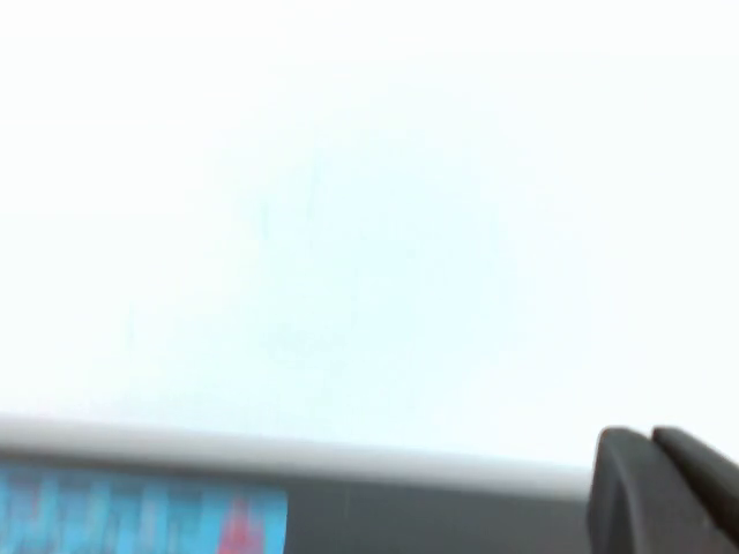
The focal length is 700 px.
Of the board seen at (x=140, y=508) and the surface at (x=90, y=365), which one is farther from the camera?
surface at (x=90, y=365)
